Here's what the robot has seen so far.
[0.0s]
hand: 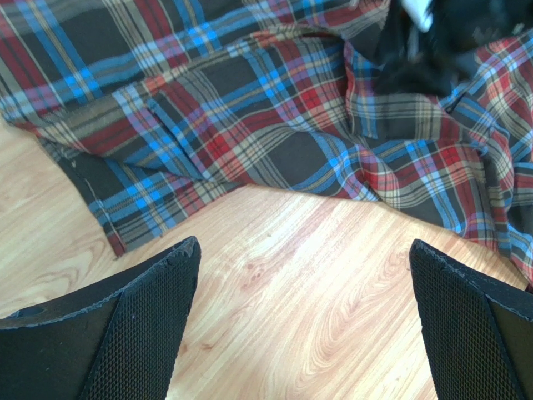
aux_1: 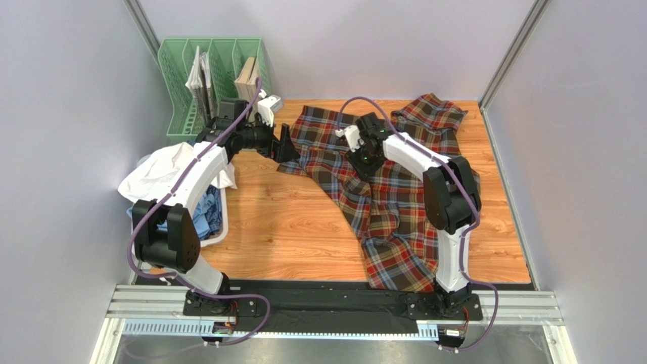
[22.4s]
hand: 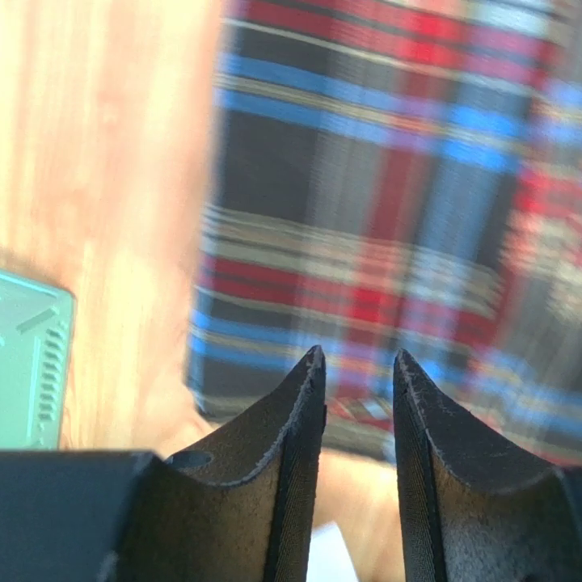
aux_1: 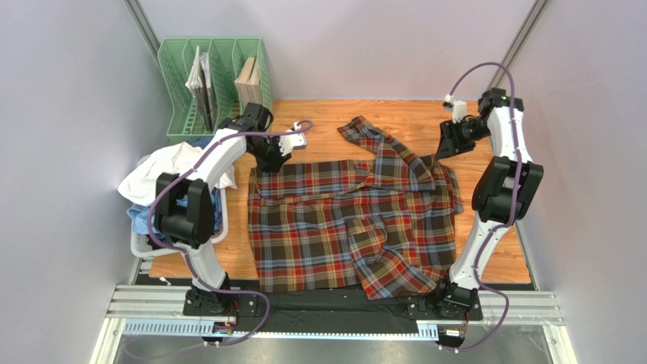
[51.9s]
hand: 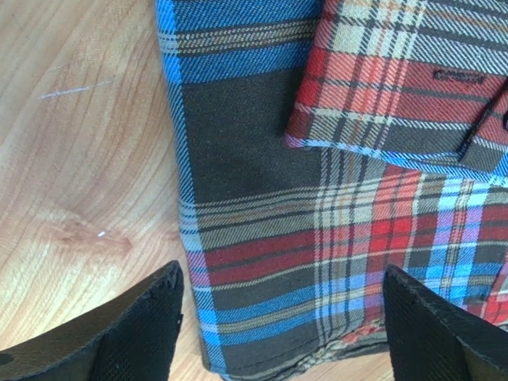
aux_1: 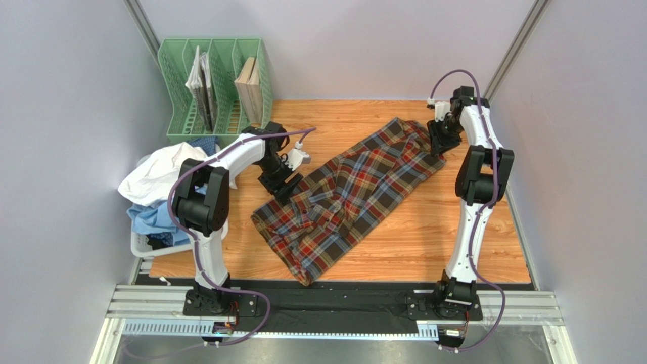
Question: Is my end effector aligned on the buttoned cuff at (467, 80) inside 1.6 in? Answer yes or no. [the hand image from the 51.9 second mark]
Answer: no

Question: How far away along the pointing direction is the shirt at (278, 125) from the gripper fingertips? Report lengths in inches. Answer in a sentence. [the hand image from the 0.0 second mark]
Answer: I'd say 7.7 in.

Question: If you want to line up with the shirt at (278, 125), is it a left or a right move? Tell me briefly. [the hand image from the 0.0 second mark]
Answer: From what I can see, left.

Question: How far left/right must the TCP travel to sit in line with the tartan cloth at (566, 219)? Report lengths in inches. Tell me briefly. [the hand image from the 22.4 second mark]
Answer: Roughly 3.5 in to the right.

